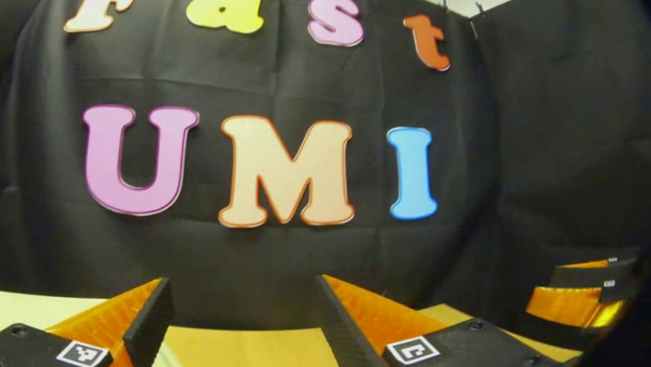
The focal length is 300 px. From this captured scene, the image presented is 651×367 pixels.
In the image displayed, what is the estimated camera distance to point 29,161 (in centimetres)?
44.1

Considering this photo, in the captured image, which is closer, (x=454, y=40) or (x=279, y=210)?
(x=279, y=210)

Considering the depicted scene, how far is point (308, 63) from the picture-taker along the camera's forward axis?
72.5 centimetres

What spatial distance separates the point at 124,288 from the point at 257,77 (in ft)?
2.29

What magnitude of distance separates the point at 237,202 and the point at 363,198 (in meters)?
0.32

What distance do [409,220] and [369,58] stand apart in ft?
1.71

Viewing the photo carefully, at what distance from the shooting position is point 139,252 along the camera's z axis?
1.816ft

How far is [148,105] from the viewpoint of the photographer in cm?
56.6

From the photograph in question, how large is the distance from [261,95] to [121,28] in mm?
462

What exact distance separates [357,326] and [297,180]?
598mm

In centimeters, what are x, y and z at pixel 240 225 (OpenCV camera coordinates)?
(-19.1, 11.4, 64.2)

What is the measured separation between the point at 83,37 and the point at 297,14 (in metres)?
0.64

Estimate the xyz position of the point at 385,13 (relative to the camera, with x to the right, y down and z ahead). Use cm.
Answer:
(24.5, -61.8, 81.0)

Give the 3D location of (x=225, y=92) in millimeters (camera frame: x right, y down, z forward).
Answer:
(-237, -252, 643)

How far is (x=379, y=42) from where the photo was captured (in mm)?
785

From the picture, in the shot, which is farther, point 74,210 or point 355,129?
point 355,129

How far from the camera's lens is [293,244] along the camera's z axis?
68.8cm

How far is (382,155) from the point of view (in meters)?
0.76

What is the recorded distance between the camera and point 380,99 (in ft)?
2.51

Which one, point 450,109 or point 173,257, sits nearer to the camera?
point 173,257

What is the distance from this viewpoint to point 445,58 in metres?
0.84
